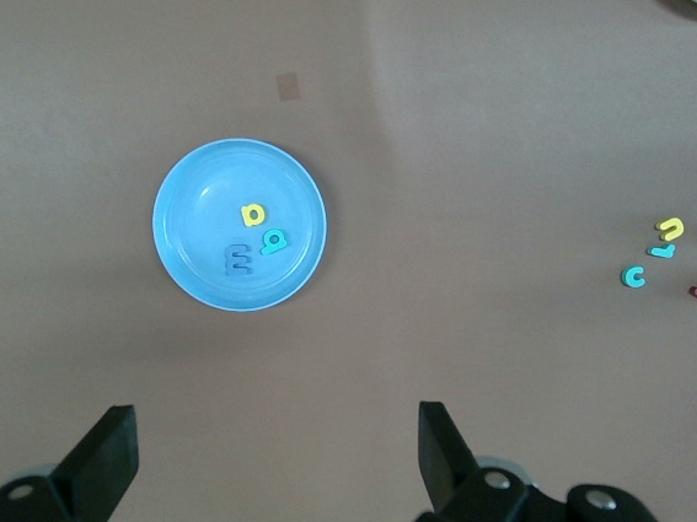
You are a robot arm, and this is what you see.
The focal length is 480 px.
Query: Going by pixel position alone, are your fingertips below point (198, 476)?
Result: No.
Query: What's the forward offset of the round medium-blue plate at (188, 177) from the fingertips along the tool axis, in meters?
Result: Roughly 0.390 meters.
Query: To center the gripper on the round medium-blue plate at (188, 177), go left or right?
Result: I'm going with left.
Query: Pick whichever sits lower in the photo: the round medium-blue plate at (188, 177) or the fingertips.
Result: In the photo, the fingertips appear lower than the round medium-blue plate at (188, 177).
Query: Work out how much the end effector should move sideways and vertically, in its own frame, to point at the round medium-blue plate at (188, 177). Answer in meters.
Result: It's 0.129 meters left and 0.091 meters up.
